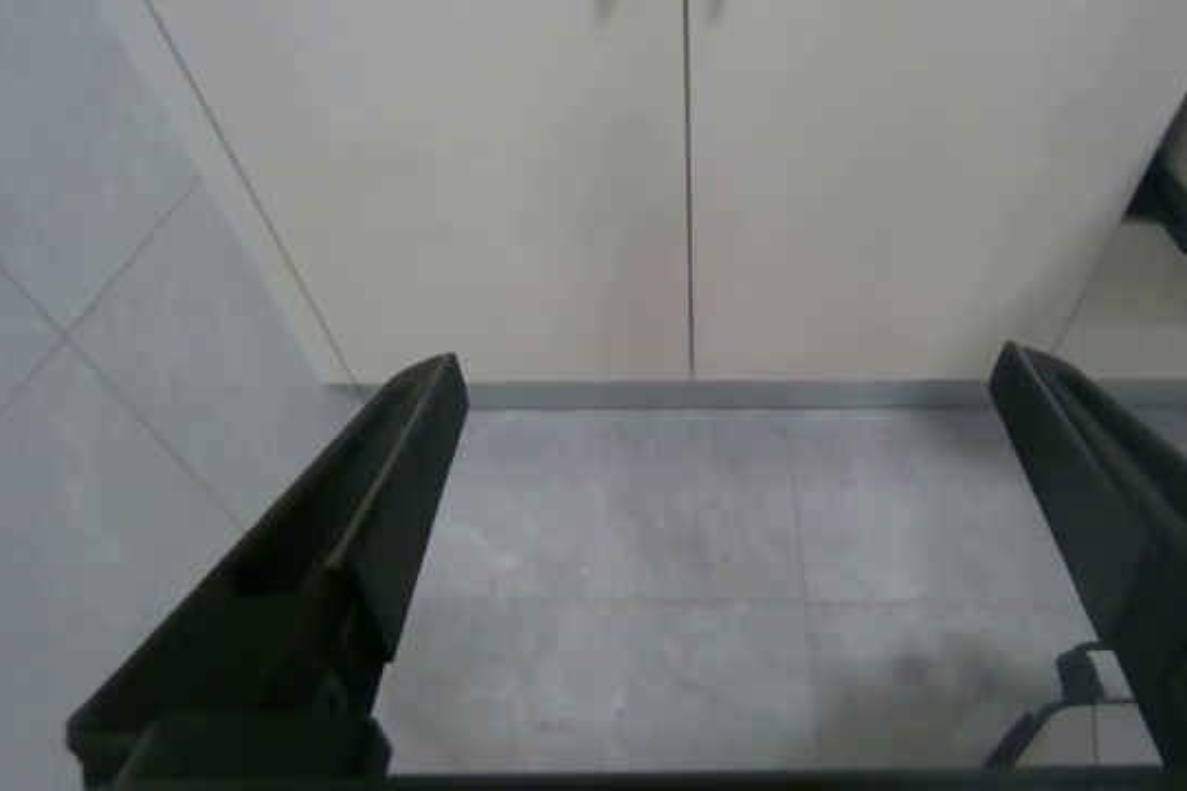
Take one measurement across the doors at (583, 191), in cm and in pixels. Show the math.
Physical size ≈ 82.7 cm
Edges: (253, 191), (1130, 191)
Size in the image = 1130 − 253 = 877 px
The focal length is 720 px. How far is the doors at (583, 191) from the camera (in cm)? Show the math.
Depth = focal length × physical size ÷ size in the image = 720 × 82.7 ÷ 877 = 67.9 cm
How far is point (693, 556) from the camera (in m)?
0.87
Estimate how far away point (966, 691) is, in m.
0.76
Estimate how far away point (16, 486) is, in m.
0.48
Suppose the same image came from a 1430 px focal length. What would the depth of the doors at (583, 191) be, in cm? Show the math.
Depth = focal length × physical size ÷ size in the image = 1430 × 82.7 ÷ 877 = 134.8 cm
